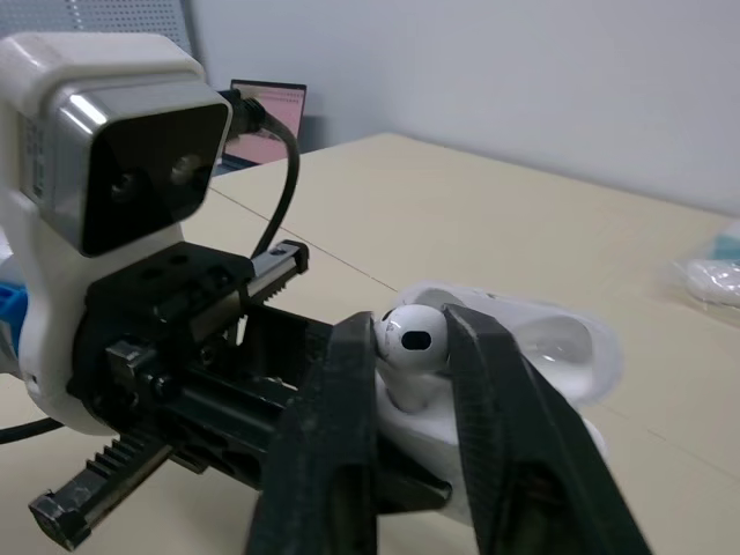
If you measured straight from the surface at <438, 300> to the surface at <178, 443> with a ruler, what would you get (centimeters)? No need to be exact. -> 8
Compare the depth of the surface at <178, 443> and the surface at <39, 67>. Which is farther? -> surface at <178, 443>
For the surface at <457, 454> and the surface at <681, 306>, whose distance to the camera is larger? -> surface at <681, 306>
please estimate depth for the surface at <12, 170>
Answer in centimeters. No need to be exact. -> 10
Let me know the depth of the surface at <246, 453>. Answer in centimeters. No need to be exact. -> 10
